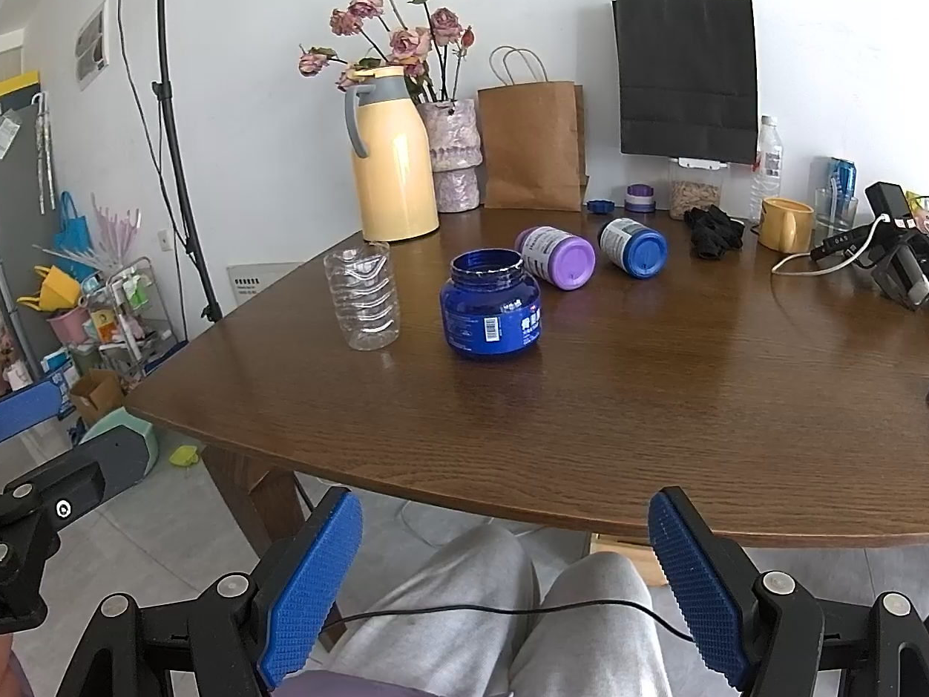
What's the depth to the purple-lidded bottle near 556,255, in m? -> Somewhere near 0.486 m.
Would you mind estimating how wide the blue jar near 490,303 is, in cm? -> Probably around 8.5 cm.
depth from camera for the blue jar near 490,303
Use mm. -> Roughly 368 mm from the viewpoint.
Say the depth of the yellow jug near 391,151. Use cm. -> I'd estimate 66.6 cm.
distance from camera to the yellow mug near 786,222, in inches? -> The camera is 22.9 in from the yellow mug near 786,222.
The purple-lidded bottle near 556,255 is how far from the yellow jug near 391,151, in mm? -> About 377 mm, straight-line.
